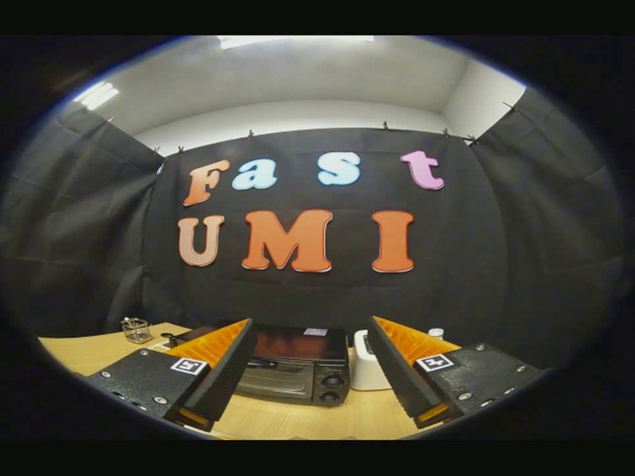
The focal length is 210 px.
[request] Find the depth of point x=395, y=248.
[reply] 80.6cm
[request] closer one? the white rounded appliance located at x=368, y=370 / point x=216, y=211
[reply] the white rounded appliance located at x=368, y=370
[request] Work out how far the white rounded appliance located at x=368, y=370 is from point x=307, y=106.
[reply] 249.7cm
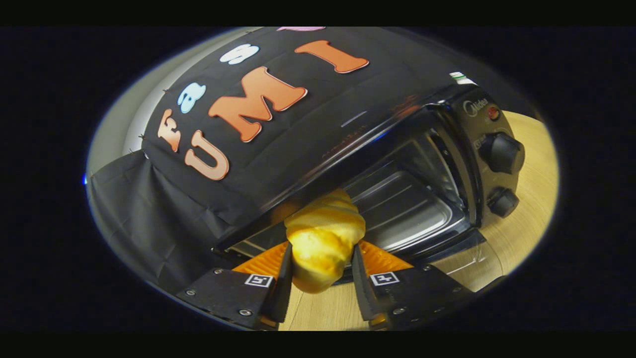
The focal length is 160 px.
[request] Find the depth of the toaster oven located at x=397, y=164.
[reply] 23.1cm
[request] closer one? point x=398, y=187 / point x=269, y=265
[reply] point x=269, y=265
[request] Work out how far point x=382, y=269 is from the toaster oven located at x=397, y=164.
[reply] 19.3cm
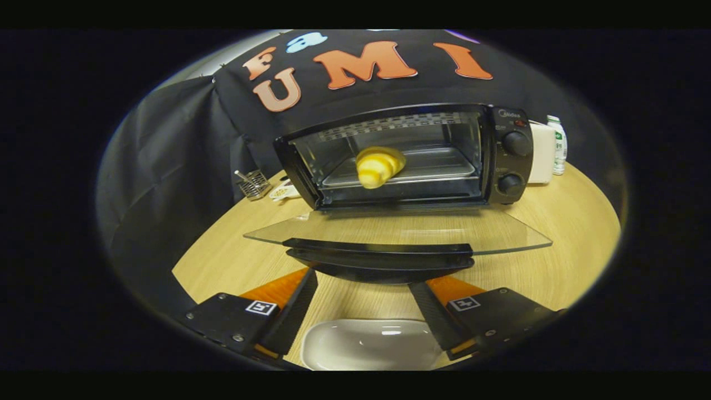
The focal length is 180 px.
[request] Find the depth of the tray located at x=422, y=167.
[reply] 27.1cm
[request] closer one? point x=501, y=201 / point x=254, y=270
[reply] point x=501, y=201
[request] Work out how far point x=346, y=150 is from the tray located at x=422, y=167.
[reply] 22.3cm
